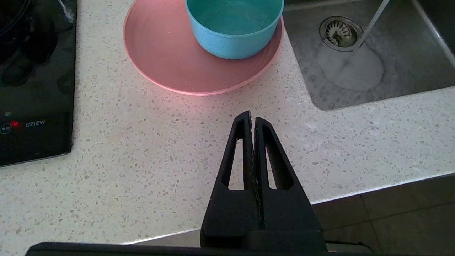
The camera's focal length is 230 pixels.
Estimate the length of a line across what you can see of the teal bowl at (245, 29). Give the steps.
Actual size: about 9.5 cm
Opposite edges: (192, 29), (275, 29)
Apparent size = 275 - 192 = 83 px
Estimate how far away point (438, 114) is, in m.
0.29
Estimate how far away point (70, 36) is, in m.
0.32
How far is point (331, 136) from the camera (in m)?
0.27
